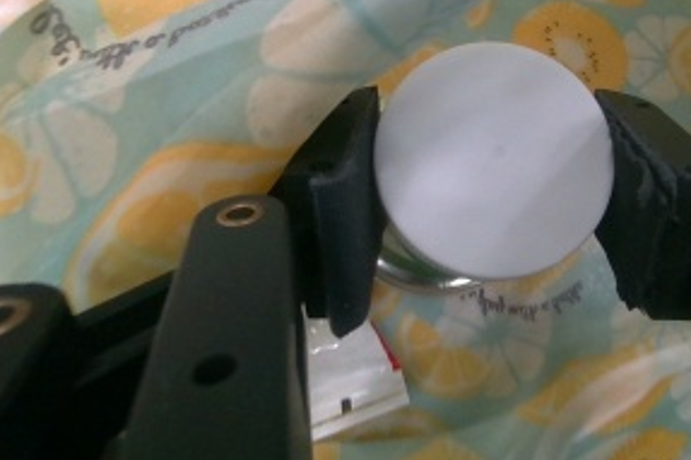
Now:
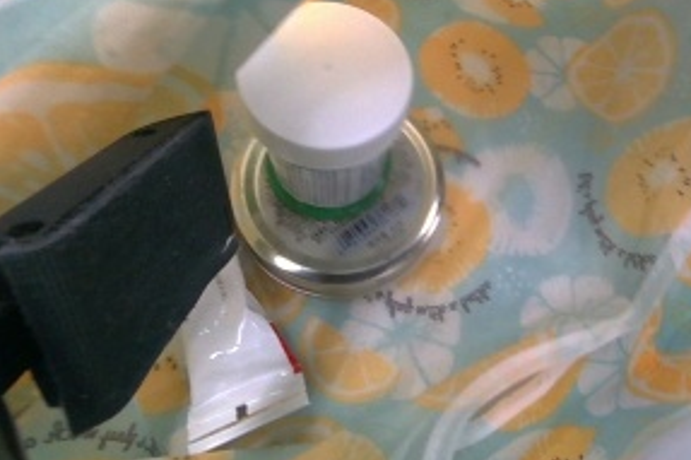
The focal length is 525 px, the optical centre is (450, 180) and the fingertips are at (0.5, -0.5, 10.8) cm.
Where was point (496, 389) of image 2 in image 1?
[596, 405]
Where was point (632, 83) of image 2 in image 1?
out of view
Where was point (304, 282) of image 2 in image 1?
[401, 283]
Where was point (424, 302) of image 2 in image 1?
[517, 301]
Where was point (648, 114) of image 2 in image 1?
out of view
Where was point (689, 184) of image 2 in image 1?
out of view
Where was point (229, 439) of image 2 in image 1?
[336, 431]
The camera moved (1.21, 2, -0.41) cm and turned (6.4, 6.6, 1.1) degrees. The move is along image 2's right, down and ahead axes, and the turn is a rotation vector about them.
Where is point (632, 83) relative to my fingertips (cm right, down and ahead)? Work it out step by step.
Same point in image 1: out of view, so can't triangulate
Depth by eye ≈ 21.3 cm
Right of the camera = (x - centre x) * depth / focal length = (632 - 450) * 21.3 / 525 = 7.4 cm
Down from the camera = (y - centre y) * depth / focal length = (83 - 180) * 21.3 / 525 = -3.9 cm
Offset = (right, down, depth) - fingertips = (7.4, -3.9, 21.3) - (0.5, -0.5, 10.8) = (6.9, -3.4, 10.5) cm
Between the fingers? no
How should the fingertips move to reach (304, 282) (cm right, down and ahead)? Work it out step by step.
Same point in image 1: (401, 283)
Lens distortion: small
With the camera's turn undone = (401, 283) rotated by (-6.4, -6.6, -1.1) degrees = (339, 350)
Shift in y = 350 - 282 = 68 px
Pixels from centre = 350 - 180 = 170 px
Depth = (focal length * move down - pixels from centre * move ahead) / shift = (525 * 2 - 170 * (-0.41)) / 68 = (1050 - (-69.7)) / 68 = 1119.7 / 68 = 16.5 cm
Right of the camera = (x - centre x) * depth / focal length = (304 - 450) * 16.5 / 525 = -4.6 cm
Down from the camera = (y - centre y) * depth / focal length = (282 - 180) * 16.5 / 525 = 3.2 cm
Offset = (right, down, depth) - fingertips = (-4.6, 3.2, 16.5) - (0.5, -0.5, 10.8) = (-5.1, 3.7, 5.7) cm
Between the fingers? no
